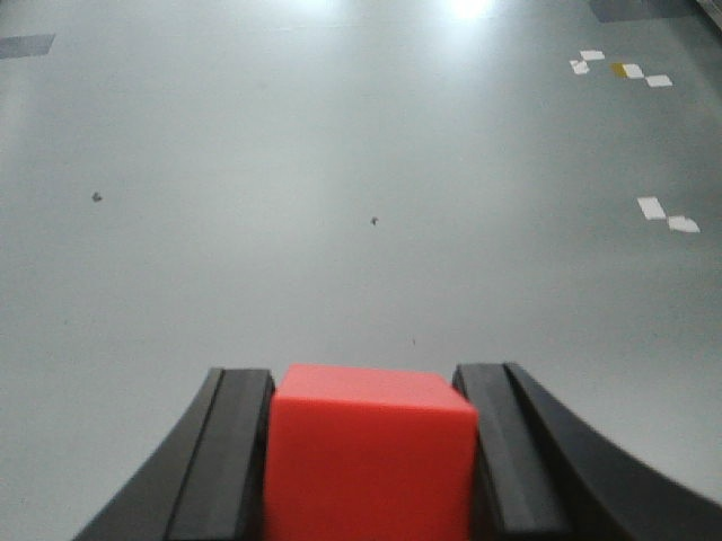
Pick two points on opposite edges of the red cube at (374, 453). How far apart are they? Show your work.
Real size ≈ 3.0 cm
Edge pixels: (267, 453), (475, 453)
Size in pixels = 475 - 267 = 208 px
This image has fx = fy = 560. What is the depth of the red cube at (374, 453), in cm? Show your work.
Distance = focal length · real size / size in pixels = 560 · 3.0 / 208 = 8.1 cm
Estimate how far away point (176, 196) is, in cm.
143.2
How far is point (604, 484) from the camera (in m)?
0.07
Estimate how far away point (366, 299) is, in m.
1.22
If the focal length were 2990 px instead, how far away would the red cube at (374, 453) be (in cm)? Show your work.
Distance = focal length · real size / size in pixels = 2990 · 3.0 / 208 = 43.1 cm
